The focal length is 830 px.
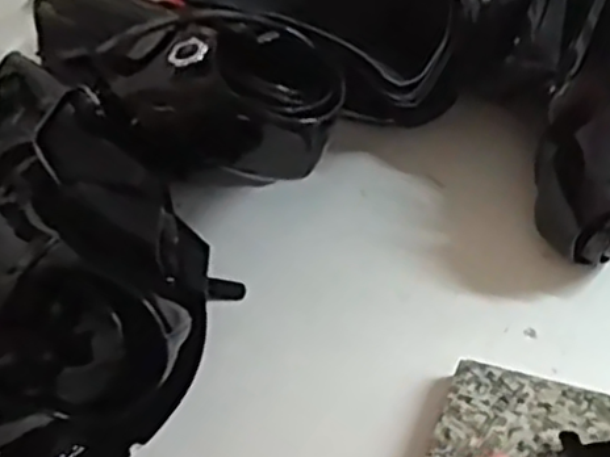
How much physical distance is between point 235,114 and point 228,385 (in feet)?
0.650

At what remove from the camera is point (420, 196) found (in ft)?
2.353

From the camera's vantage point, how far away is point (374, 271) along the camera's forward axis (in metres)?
0.665

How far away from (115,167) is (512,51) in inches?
12.01

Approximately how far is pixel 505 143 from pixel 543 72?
0.092 m

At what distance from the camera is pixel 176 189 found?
2.286 feet

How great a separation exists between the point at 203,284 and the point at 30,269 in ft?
0.410

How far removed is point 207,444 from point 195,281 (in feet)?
0.386

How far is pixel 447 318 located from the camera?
2.057 feet

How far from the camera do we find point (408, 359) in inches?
23.88

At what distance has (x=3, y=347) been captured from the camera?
0.546m

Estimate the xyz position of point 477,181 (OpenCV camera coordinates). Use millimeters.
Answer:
(152, -41, 717)

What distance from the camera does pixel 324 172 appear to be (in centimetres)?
73.4

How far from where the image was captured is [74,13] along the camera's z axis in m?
0.666

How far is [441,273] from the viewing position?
0.658 metres

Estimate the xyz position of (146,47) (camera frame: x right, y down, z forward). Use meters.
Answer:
(-0.099, -0.118, 0.612)

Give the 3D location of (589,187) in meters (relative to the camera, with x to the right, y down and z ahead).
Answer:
(0.205, -0.031, 0.576)
